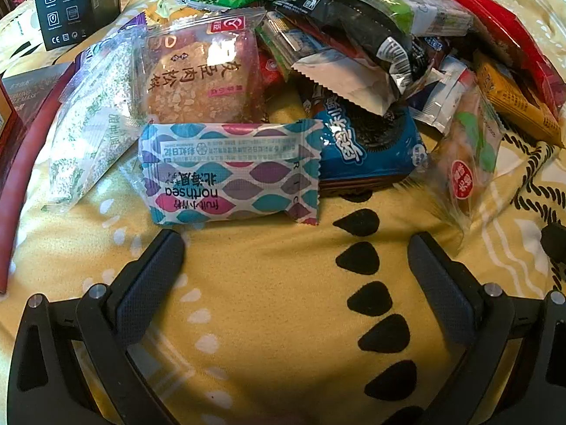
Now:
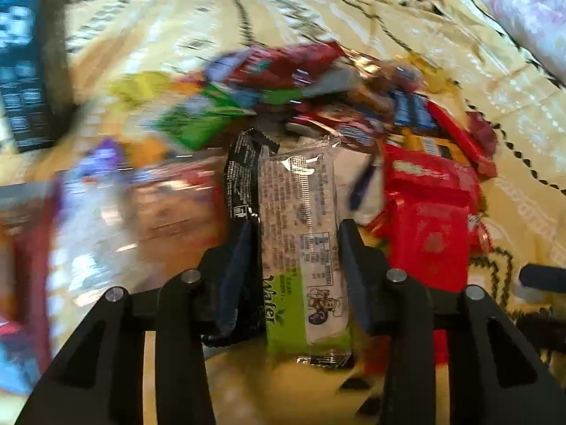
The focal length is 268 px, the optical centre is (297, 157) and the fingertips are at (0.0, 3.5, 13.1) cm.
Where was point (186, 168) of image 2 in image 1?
[217, 19]
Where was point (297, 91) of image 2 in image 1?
out of view
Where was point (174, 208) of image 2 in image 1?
[192, 53]
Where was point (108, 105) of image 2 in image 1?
[151, 2]
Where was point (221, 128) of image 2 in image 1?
out of view
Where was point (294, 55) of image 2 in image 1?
out of view
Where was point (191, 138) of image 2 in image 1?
out of view
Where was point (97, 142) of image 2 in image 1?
[129, 21]
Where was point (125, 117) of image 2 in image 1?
out of view
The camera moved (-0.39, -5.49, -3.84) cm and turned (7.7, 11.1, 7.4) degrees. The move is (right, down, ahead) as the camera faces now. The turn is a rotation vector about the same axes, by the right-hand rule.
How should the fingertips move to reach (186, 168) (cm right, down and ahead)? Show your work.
Match in image 1: (217, 19)
Lens distortion: too large to triangulate
Depth ≈ 15.8 cm
Right of the camera ≈ -7.0 cm
Down from the camera ≈ 0.7 cm
From the fingertips = (right, down, depth) − fingertips = (-7.0, 0.7, 15.8) − (0.0, 3.5, 13.1) = (-7.0, -2.8, 2.7) cm
If I closed now, would that point be between the fingertips? no
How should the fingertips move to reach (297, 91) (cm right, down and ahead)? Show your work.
Match in image 1: out of view, so can't triangulate
Depth ≈ 22.8 cm
Right of the camera = (x − centre x) × depth / focal length = (297 − 297) × 22.8 / 268 = 0.0 cm
Down from the camera = (y − centre y) × depth / focal length = (91 − 157) × 22.8 / 268 = -5.6 cm
From the fingertips = (right, down, depth) − fingertips = (0.0, -5.6, 22.8) − (0.0, 3.5, 13.1) = (0.0, -9.1, 9.7) cm
If I closed now, would that point be between the fingertips? no
